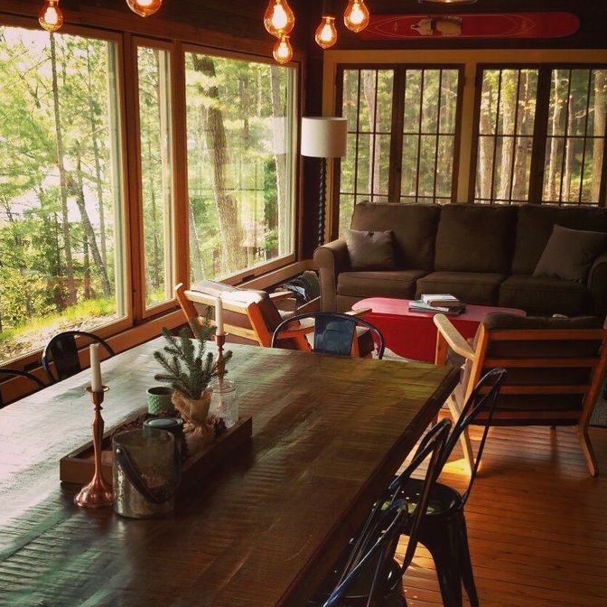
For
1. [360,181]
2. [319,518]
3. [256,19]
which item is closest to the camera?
[319,518]

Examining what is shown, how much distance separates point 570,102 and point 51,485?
689cm

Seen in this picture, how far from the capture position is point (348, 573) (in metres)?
2.21

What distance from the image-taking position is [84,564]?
179cm

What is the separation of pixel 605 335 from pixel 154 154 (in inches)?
127

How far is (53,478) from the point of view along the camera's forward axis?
222cm

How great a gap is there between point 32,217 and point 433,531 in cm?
284

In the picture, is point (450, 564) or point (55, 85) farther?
point (55, 85)

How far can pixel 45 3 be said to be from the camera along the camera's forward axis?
138 inches

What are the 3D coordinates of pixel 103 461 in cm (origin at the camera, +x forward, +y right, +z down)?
(218, -51, 40)

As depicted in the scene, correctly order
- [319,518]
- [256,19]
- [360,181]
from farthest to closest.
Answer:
[360,181], [256,19], [319,518]

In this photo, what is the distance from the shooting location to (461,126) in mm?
8168

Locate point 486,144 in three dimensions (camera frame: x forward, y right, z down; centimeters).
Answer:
(816, 176, -153)

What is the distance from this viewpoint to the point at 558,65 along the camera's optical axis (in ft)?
25.7

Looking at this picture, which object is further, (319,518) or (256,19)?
(256,19)

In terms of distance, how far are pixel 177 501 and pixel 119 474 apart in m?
0.17

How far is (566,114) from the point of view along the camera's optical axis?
7889 mm

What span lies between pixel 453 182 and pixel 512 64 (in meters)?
1.21

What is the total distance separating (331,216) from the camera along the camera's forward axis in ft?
28.7

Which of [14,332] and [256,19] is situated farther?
[256,19]

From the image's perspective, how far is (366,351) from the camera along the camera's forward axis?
508 centimetres

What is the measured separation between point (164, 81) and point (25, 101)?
4.93ft

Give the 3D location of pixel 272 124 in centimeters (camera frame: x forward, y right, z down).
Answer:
(775, -28, -164)
